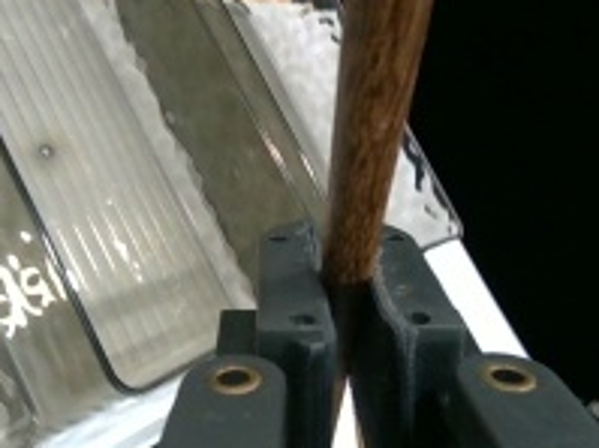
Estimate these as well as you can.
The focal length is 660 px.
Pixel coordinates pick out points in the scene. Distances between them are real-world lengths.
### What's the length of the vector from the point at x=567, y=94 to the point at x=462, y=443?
121.0 centimeters

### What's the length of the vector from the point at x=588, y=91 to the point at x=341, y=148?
119.9 centimeters

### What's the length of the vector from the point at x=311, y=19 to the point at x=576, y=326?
93.0 centimeters

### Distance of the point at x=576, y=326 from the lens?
121.8 centimeters

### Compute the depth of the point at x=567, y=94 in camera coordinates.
116.3 centimeters

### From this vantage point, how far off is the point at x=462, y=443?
6.9 centimeters

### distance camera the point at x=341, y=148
7.5 centimeters

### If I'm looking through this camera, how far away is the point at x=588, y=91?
114.5 centimeters

